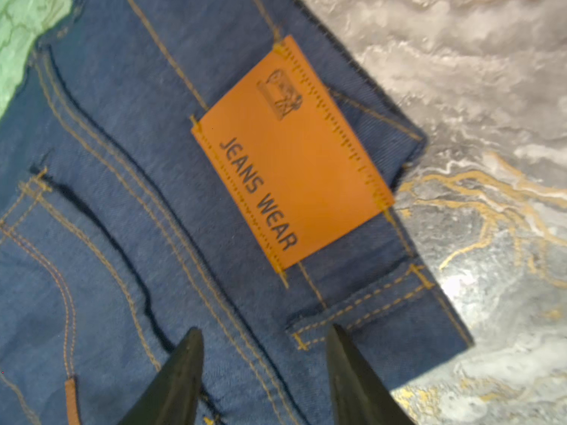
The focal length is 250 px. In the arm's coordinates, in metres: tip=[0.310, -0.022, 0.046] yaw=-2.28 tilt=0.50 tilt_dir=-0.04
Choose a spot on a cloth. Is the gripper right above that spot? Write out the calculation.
Cloth: at (114, 130)
Going straight down, the gripper lands at: (275, 309)
Error right in the image ≈ -0.081 m
Error up in the image ≈ 0.078 m
Image right, in the arm's axes = (cos(yaw), sin(yaw)) = (cos(-2.28), sin(-2.28)) = (-0.651, -0.759)
Image up, in the arm's axes = (-sin(yaw), cos(yaw)) = (0.759, -0.651)
Move = error right × image right + error up × image up = -0.081 × (-0.651, -0.759) + 0.078 × (0.759, -0.651) = (0.112, 0.011) m
Target = tip + move = (0.310, -0.022) + (0.112, 0.011) = (0.422, -0.011) m
Distance to move = √(0.112² + 0.011²) = 0.113 m
Lined up (within 0.02 m)? 0.113 ≥ 0.02, so no
